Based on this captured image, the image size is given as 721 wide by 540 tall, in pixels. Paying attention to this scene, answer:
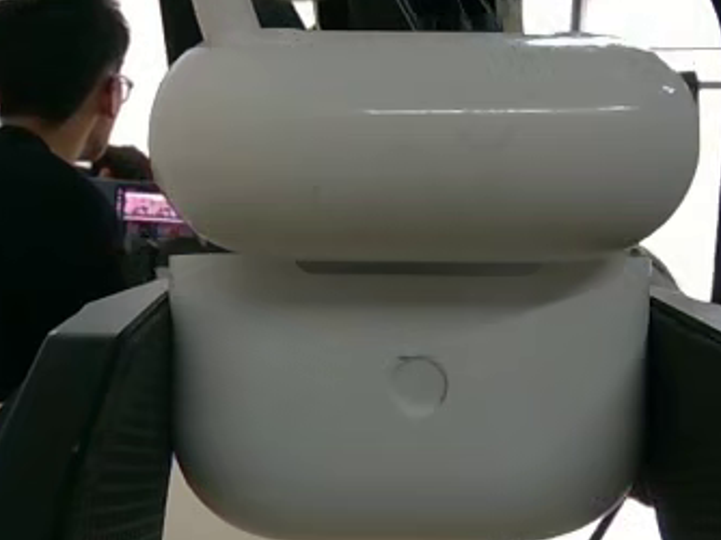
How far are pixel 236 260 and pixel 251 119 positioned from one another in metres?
0.018

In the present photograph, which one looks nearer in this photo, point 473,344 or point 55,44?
point 473,344

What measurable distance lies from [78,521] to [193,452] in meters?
0.027

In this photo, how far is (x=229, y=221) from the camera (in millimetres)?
78

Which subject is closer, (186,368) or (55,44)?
(186,368)

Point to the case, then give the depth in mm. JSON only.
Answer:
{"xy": [413, 290], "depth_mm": 85}

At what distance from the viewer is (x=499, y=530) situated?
85 mm

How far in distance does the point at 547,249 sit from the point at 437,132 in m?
0.016

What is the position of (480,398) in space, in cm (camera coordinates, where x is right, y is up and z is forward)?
(1.2, -1.3, 8.4)

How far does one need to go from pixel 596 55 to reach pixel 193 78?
3.7 cm

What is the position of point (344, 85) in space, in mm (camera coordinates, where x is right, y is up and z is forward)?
(-1, 16, 75)

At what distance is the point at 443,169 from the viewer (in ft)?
0.243

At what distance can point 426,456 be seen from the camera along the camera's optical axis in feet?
0.276

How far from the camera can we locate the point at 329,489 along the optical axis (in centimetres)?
8.5

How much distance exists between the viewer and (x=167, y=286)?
9.4cm

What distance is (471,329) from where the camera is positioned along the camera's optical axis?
85 millimetres

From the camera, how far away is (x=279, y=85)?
0.075 m
